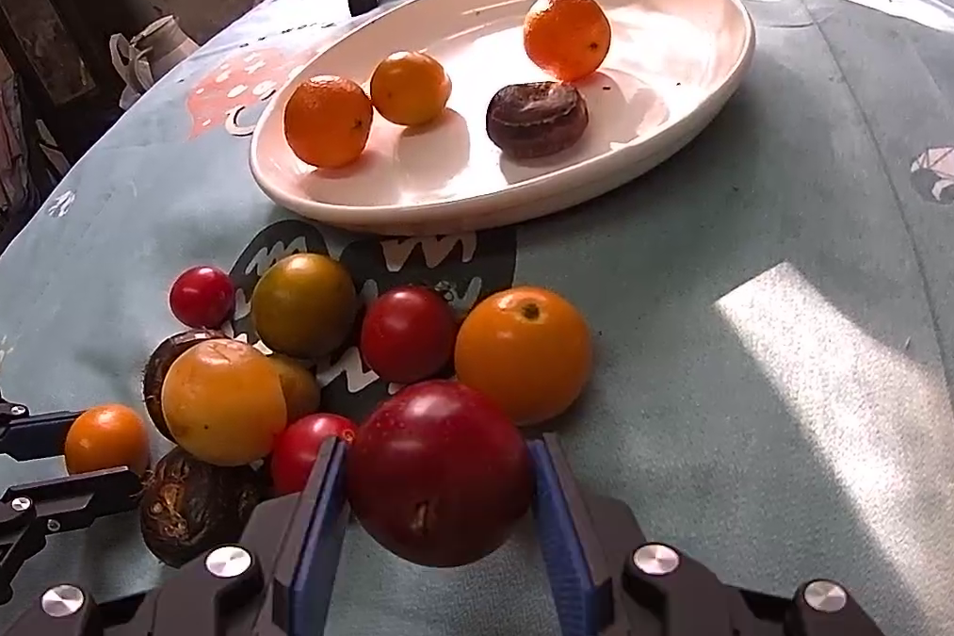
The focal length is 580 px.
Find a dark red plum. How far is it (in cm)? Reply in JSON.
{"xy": [439, 481], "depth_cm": 10.6}
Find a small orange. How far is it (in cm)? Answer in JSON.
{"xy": [105, 438], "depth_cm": 18.5}
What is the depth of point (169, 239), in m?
0.313
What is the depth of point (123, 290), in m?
0.298
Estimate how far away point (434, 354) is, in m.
0.177
